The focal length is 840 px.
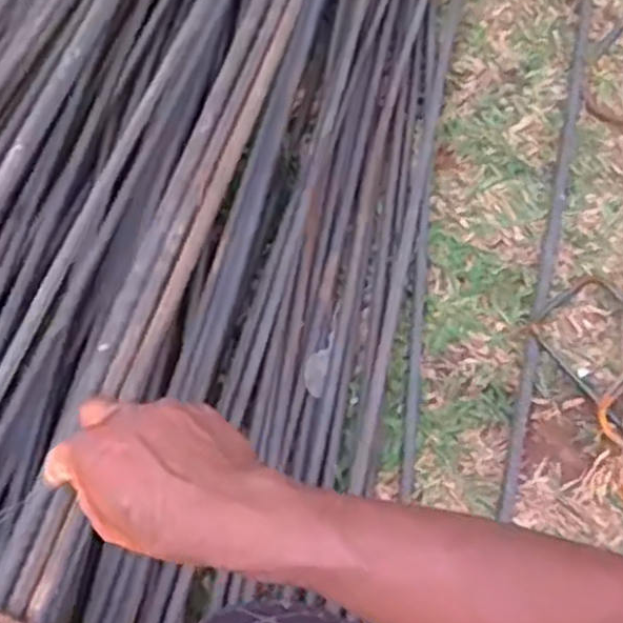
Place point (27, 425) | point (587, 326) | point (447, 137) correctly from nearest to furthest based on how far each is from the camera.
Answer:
point (27, 425) → point (587, 326) → point (447, 137)

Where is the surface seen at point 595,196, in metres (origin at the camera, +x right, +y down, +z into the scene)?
(0.370, -0.150, 1.063)

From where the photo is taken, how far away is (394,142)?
1095mm

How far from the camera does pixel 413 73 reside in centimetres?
117.4

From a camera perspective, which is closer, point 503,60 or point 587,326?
point 587,326

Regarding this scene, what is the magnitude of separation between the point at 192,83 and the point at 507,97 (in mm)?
473

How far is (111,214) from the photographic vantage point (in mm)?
914

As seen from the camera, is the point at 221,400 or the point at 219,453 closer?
the point at 219,453

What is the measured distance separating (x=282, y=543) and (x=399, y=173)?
0.72 metres

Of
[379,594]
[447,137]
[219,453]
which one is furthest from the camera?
[447,137]

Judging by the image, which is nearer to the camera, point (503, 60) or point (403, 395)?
point (403, 395)

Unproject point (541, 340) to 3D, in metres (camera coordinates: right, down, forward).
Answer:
(0.267, 0.034, 0.949)

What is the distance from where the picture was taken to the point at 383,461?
861 mm

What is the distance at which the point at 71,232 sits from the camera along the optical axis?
899 mm

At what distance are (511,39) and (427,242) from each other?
41.9 centimetres

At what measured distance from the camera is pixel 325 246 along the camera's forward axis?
3.204 feet

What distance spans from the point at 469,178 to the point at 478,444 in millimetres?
372

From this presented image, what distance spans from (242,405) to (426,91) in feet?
1.81

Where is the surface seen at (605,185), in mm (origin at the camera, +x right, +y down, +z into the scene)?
(387, -166, 1073)

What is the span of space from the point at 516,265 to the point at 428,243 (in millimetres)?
110

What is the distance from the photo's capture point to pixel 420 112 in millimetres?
1134

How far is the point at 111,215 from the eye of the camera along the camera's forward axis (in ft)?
3.00

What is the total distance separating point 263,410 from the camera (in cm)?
85.9
